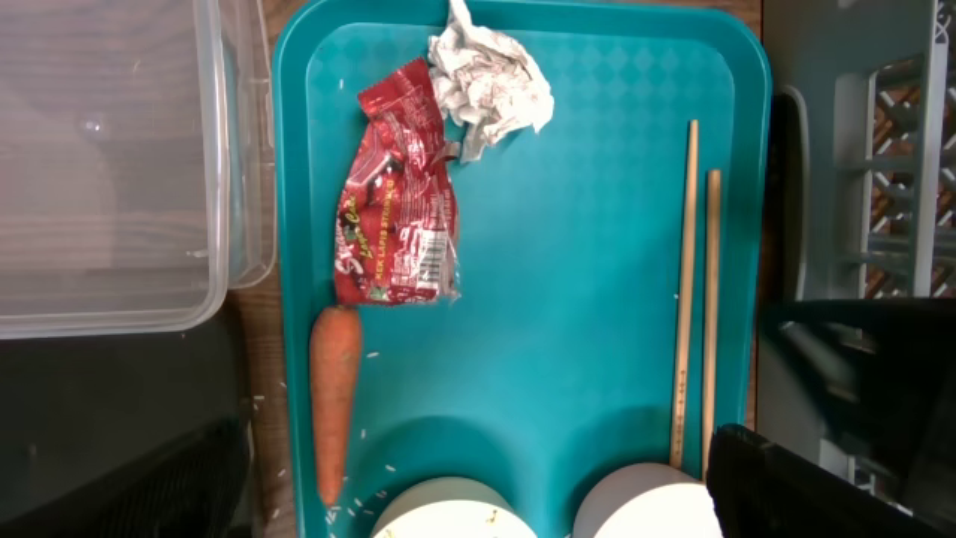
> If the snack wrapper @ (x=396, y=215) slid steadily rightward across the picture while the chopstick @ (x=684, y=299) stayed put, would their side-to-side gap shrink at first?
Yes
> Once the image is turned upside down by a half-turn rotation, is the snack wrapper @ (x=396, y=215) on the right or left of the chopstick @ (x=684, y=299)?
Right
> Which way, left or right, should a helper shove the carrot @ (x=336, y=329), as seen by the camera, so the gap between it and the gripper grows?
Left
